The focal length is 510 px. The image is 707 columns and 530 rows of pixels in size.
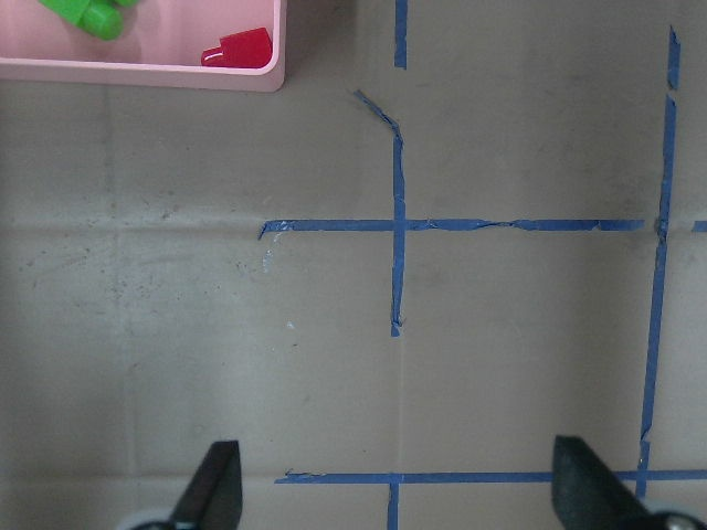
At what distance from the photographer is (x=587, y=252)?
462 mm

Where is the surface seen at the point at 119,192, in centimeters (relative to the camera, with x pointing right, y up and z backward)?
(-20.6, 6.3, -44.9)

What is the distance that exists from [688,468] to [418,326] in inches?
11.82

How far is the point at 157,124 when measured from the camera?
1.451ft

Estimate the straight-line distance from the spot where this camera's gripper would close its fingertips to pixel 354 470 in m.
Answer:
0.35

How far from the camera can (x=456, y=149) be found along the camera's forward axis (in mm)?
449

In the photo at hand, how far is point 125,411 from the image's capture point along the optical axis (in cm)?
47.5

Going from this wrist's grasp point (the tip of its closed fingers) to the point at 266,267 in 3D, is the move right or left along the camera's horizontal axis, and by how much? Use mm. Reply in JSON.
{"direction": "left", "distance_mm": 91}

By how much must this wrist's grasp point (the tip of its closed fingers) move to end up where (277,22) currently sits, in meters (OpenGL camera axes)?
(-0.062, 0.215, -0.174)

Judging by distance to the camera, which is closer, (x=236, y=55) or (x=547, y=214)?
(x=236, y=55)

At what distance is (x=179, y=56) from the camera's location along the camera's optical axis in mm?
434

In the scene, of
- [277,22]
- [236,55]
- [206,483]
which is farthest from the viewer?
[236,55]

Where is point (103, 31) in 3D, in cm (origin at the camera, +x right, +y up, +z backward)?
(-20.0, 18.5, -40.5)

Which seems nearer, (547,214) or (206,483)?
(206,483)

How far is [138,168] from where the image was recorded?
1.466 feet

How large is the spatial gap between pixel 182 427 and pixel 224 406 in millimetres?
45

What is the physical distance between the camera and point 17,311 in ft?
1.51

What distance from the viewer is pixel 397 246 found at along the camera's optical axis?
0.46 meters

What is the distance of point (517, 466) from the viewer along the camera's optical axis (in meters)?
0.49

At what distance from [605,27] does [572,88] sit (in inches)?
2.27

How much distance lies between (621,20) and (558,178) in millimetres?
142

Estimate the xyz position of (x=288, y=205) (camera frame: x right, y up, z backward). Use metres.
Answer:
(-0.059, 0.052, -0.453)

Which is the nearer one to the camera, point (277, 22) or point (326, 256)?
point (277, 22)

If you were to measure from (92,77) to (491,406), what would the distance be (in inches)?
17.44

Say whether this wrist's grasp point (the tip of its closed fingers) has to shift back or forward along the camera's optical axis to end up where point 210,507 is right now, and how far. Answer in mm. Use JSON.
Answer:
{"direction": "back", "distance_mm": 44}

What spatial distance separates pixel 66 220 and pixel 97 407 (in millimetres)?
174

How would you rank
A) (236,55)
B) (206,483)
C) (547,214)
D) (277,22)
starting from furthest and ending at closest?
(547,214) > (236,55) > (277,22) > (206,483)
